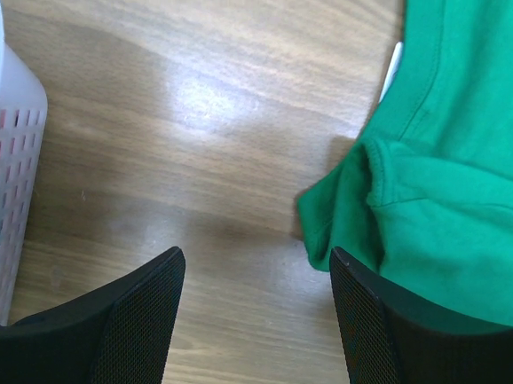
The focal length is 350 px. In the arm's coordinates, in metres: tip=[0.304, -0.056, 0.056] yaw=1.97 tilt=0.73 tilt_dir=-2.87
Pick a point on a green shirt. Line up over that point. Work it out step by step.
Green shirt: pixel (462, 199)
Going straight down, the gripper lands at: (250, 229)
Gap right in the picture ≈ 0.123 m
Gap up in the picture ≈ 0.014 m
Picture right, in the arm's axes = (cos(yaw), sin(yaw)) = (cos(1.97), sin(1.97)) = (-0.389, 0.921)
Picture up, in the arm's axes = (-sin(yaw), cos(yaw)) = (-0.921, -0.389)
Move = gap right × picture right + gap up × picture up = 0.123 × (-0.389, 0.921) + 0.014 × (-0.921, -0.389) = (-0.061, 0.108) m
Target = tip + move = (0.304, -0.056) + (-0.061, 0.108) = (0.243, 0.052) m
Distance to move = √((-0.061)² + 0.108²) = 0.124 m
Lined up before the move (within 0.02 m)? 0.124 ≥ 0.02, so no
